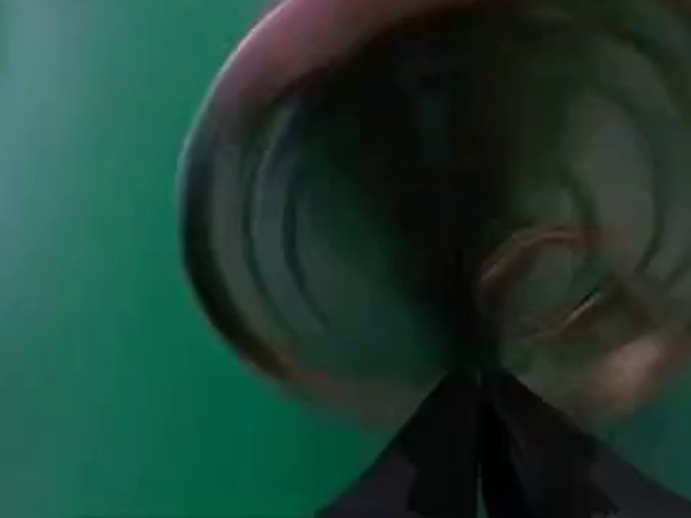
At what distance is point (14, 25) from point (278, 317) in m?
0.145

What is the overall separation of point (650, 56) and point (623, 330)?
5.3cm

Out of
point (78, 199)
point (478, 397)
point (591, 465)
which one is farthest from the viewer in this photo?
point (78, 199)

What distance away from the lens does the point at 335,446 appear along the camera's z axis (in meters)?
0.132

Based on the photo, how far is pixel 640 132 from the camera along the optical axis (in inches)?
4.51

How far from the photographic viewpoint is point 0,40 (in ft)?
0.667

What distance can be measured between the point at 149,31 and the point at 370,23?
0.101 m

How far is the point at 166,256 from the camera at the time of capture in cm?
16.1

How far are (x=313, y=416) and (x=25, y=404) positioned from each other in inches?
2.77

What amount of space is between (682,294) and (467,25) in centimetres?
6.7

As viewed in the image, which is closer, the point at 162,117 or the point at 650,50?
the point at 650,50

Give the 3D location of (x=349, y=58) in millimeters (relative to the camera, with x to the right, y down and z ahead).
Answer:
(1, -37, 116)

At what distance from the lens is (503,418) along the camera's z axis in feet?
0.264

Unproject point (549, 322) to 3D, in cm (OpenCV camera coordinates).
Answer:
(4.1, 1.3, 11.9)

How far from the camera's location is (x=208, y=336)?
0.492 feet

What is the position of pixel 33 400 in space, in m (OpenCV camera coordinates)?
(-0.073, 0.034, 0.154)

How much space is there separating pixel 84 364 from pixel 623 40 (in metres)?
0.138

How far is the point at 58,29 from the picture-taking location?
200 millimetres

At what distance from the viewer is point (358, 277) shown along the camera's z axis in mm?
123

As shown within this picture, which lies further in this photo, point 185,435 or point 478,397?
point 185,435

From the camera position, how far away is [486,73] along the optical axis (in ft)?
0.379

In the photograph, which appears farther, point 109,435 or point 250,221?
point 109,435

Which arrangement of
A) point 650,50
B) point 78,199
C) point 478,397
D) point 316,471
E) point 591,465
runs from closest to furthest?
point 591,465
point 478,397
point 650,50
point 316,471
point 78,199
